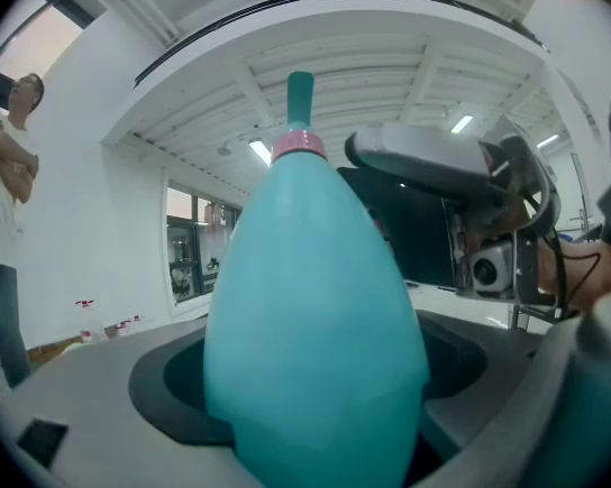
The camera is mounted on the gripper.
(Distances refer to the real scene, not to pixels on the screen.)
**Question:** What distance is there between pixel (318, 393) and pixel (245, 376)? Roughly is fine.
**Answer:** 1 in

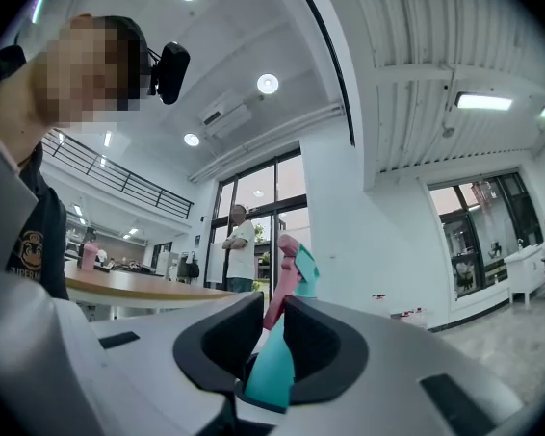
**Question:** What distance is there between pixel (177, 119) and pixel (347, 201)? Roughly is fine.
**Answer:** 192 in

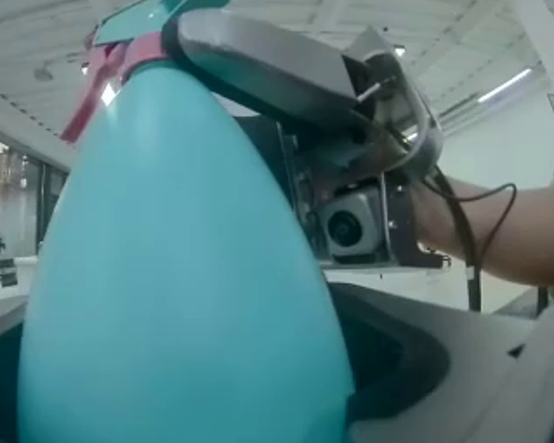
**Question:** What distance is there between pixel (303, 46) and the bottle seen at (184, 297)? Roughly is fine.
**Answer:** 4 in

